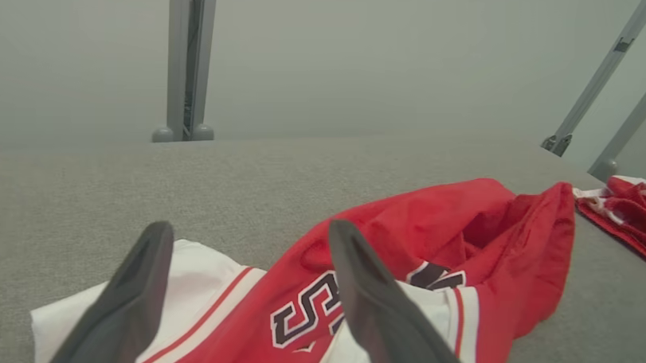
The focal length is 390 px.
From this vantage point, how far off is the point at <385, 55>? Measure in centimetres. 81.7 centimetres
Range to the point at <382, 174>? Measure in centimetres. 45.9 centimetres
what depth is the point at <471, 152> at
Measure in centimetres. 58.7 centimetres
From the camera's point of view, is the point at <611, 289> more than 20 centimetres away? Yes
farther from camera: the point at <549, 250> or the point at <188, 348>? The point at <549, 250>
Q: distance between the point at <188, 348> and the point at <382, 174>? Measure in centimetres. 31.0 centimetres
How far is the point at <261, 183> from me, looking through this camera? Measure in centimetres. 38.1 centimetres
